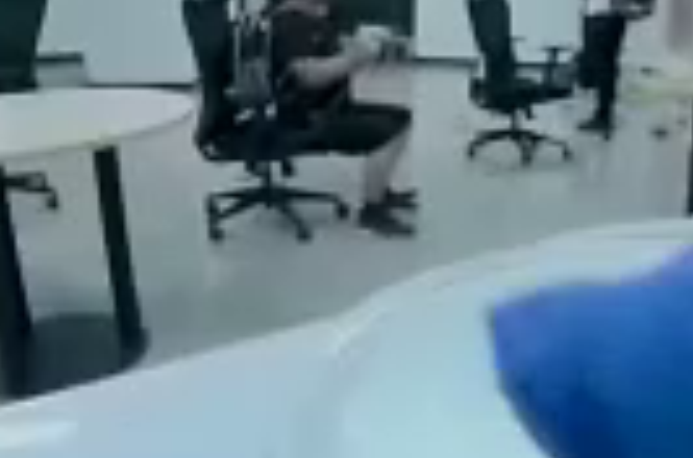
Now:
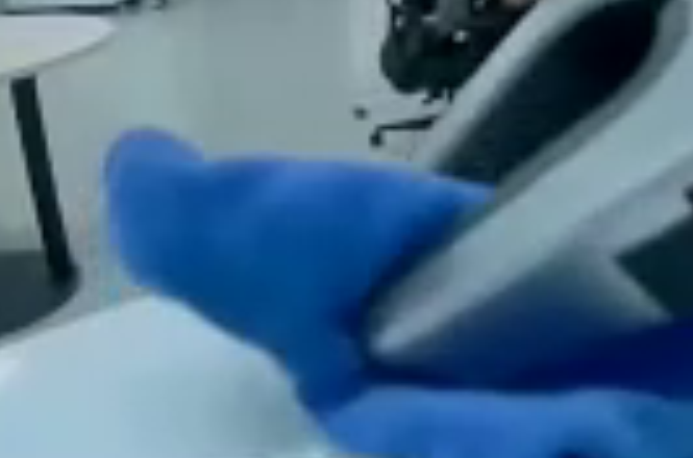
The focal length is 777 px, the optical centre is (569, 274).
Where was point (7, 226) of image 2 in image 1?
[80, 288]
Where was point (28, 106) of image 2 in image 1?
[108, 175]
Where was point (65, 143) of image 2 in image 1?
[142, 212]
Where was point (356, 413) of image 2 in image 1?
moved
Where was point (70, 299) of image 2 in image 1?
[139, 358]
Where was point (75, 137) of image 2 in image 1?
[152, 208]
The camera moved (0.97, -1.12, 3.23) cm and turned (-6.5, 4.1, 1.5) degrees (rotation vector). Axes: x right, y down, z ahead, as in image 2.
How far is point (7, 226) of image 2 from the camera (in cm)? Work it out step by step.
Same point in image 1: (80, 288)
Lens distortion: too large to triangulate
Estimated depth ≈ 248.7 cm
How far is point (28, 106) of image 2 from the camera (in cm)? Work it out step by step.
Same point in image 1: (108, 175)
Lens distortion: too large to triangulate
Estimated depth ≈ 189.0 cm
